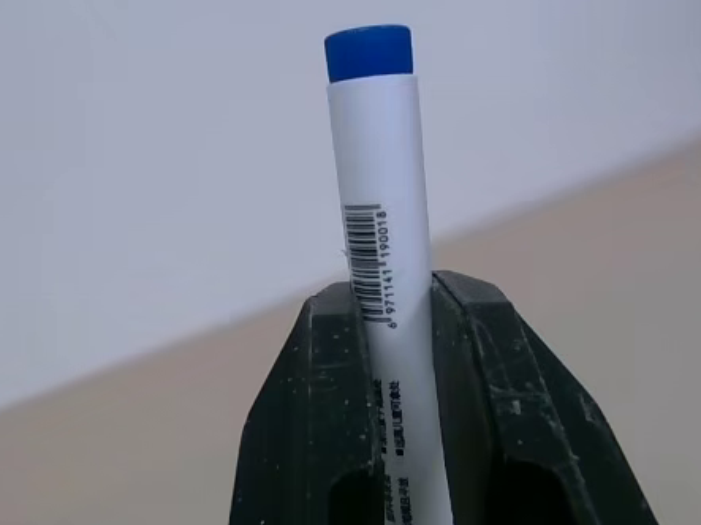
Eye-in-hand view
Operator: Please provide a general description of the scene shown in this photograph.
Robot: A white, pen-shaped object with a blue end, which appears to be a marker, is held between the dark jaws of a gripper. Its side bears a printed barcode and dark lettering. The blurred background is divided diagonally into a pale bluish-grey area and a beige area.
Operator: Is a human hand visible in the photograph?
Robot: No, a human hand is not visible.
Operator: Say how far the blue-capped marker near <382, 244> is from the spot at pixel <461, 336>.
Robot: 2.0 centimeters
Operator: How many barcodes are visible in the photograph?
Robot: One barcode is visible.
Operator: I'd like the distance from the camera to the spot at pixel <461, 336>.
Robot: 7.6 centimeters
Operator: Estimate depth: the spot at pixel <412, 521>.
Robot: 9.7 centimeters
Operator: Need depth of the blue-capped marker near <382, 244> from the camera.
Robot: 9.0 centimeters
